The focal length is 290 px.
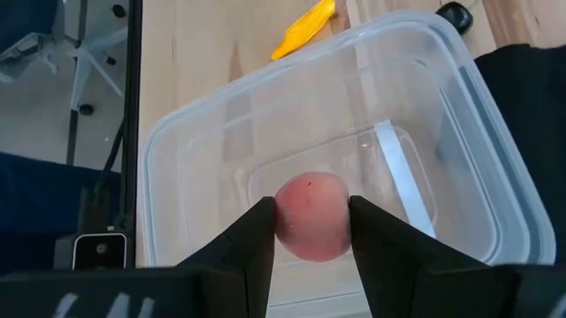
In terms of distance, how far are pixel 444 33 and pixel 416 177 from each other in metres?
0.096

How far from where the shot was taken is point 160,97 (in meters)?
0.291

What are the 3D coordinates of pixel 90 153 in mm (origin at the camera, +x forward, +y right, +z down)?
(1589, -1112, -33)

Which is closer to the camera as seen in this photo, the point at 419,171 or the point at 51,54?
the point at 419,171

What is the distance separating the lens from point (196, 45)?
28.7cm

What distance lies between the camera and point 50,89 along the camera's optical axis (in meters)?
1.870

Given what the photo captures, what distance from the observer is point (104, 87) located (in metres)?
1.648

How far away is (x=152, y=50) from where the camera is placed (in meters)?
0.311

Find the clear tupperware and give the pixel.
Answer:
(221,151)

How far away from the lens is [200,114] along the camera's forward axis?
0.517ft

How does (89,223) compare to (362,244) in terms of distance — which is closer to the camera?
(362,244)

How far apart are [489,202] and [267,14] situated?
0.761 ft

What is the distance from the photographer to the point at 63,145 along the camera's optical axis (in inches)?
67.15

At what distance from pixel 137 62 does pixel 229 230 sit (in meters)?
0.312

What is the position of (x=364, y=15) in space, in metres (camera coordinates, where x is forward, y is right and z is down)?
(0.223, 0.059, -0.113)

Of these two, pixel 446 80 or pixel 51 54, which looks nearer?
pixel 446 80

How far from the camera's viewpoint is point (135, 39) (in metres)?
0.326

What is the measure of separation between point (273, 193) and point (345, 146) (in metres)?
0.065
